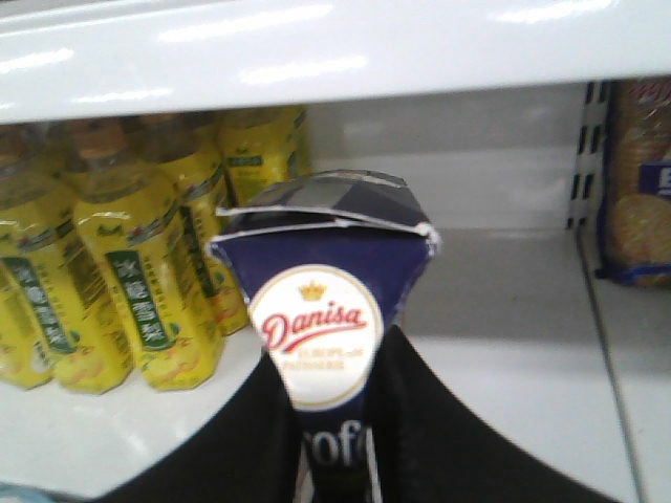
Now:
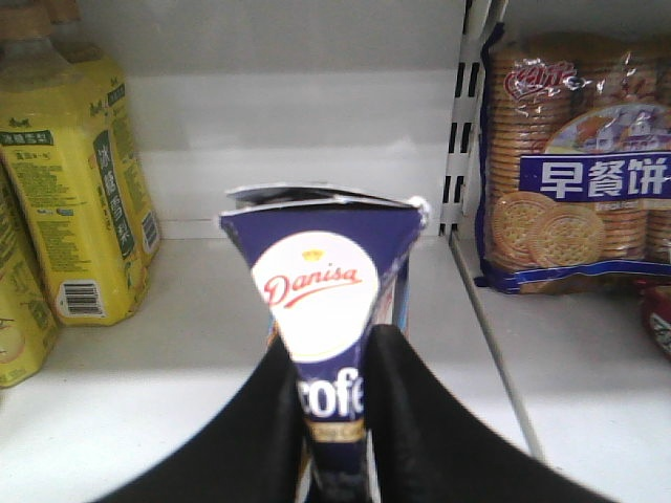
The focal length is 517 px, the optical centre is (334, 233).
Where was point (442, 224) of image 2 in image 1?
[570, 219]
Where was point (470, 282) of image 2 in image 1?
[590, 274]
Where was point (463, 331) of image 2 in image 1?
[577, 315]
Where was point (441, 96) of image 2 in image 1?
[570, 103]
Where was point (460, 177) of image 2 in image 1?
[589, 176]
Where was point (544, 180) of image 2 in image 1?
[662, 184]
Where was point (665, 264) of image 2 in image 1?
out of view
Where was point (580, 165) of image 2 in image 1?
out of view
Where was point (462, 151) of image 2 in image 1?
[592, 151]
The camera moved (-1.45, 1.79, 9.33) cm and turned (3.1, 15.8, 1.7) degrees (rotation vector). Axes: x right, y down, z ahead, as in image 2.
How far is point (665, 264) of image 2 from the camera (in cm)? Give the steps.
In image 1: out of view, so can't triangulate
Depth ≈ 37.3 cm
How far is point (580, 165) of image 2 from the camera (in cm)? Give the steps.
In image 1: out of view, so can't triangulate
Depth ≈ 35.3 cm
